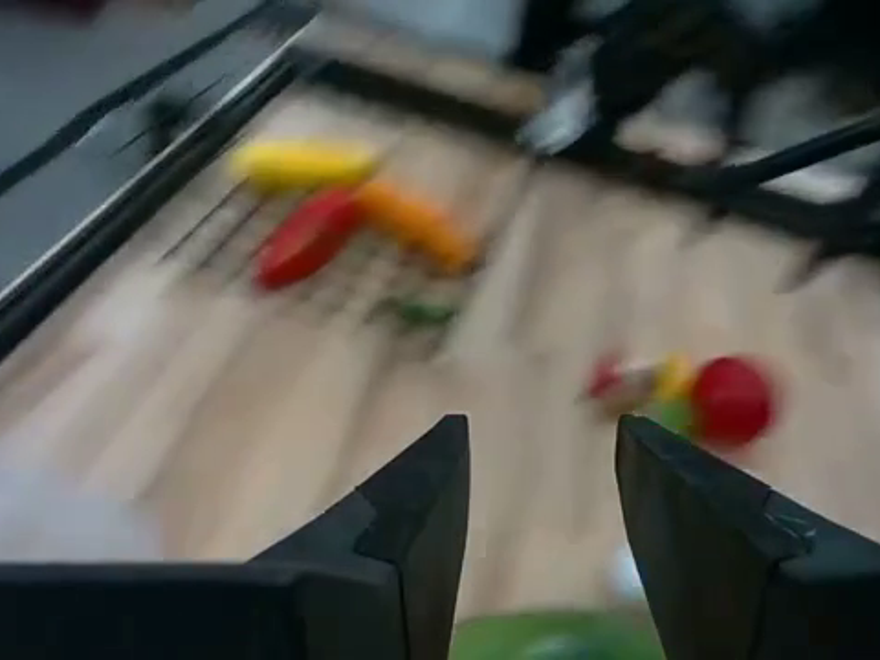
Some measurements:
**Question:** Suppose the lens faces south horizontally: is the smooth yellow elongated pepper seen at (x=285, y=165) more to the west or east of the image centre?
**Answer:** east

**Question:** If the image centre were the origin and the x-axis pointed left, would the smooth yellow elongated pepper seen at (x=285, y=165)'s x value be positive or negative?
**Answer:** positive

